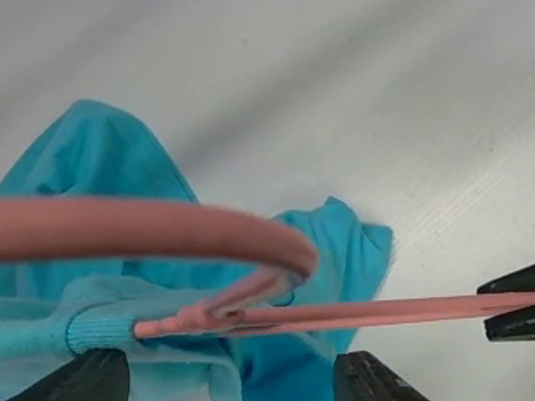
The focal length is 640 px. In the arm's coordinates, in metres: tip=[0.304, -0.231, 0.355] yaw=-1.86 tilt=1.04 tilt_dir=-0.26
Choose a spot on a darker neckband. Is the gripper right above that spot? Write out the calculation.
Darker neckband: at (104, 328)
Going straight down, the gripper lands at: (265, 380)
Gap right in the image ≈ -0.030 m
Gap up in the image ≈ 0.008 m
Image right, in the arm's axes = (cos(yaw), sin(yaw)) = (cos(-1.86), sin(-1.86)) = (-0.285, -0.958)
Image up, in the arm's axes = (-sin(yaw), cos(yaw)) = (0.958, -0.285)
Move = gap right × image right + gap up × image up = -0.030 × (-0.285, -0.958) + 0.008 × (0.958, -0.285) = (0.016, 0.026) m
New position = tip + move = (0.304, -0.231) + (0.016, 0.026) = (0.320, -0.205) m
Length of the move = √(0.016² + 0.026²) = 0.031 m
Lined up (within 0.02 m)? 0.031 ≥ 0.02, so no
